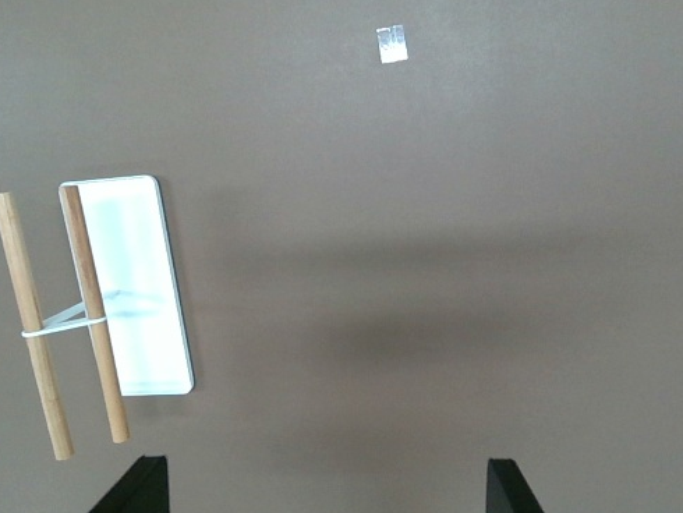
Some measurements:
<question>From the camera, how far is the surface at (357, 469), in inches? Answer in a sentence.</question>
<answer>The surface at (357, 469) sits 24 in from the camera.</answer>
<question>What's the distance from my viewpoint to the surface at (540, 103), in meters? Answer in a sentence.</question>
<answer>The distance between the lens and the surface at (540, 103) is 0.48 m.</answer>
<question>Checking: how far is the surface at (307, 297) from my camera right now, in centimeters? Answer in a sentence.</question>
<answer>Along the camera's viewing axis, the surface at (307, 297) is 56 cm out.</answer>
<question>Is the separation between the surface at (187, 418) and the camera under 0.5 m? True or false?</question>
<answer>false</answer>
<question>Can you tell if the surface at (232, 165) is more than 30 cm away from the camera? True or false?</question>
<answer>true</answer>
